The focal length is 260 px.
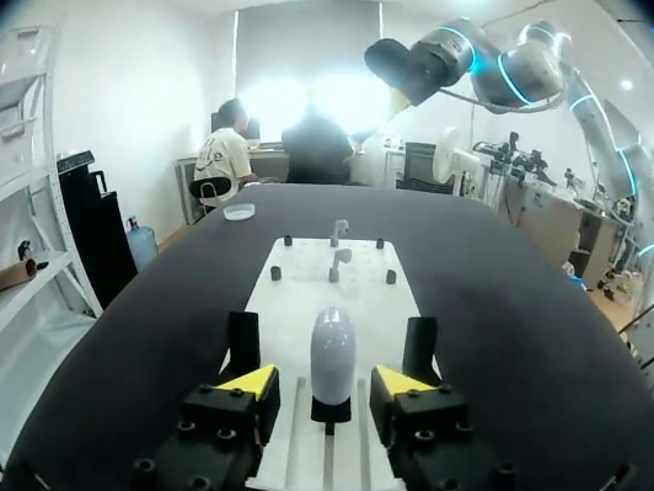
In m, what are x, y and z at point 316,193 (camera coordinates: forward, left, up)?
(0.610, 0.025, 0.124)

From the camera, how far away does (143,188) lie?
1.727 metres

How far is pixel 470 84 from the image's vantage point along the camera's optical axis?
2.157m

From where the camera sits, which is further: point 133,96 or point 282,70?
point 282,70

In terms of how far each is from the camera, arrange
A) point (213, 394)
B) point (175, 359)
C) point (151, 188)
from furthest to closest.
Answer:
point (151, 188), point (175, 359), point (213, 394)

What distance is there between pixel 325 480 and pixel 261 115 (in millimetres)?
2972

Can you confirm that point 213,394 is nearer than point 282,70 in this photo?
Yes

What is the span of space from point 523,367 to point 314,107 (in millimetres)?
1846

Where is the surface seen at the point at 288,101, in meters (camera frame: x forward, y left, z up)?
(2.438, 0.402, 1.544)

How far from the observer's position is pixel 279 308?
0.739 ft

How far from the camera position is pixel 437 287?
0.878 feet

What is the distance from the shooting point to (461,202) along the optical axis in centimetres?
61.6

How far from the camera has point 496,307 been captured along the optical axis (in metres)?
0.234

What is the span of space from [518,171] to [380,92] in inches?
60.88

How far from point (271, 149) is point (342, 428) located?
2.281 metres

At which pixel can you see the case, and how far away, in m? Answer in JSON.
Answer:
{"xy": [333, 353], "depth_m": 0.113}

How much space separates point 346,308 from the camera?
22.7 centimetres

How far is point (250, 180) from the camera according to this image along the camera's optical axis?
5.710ft
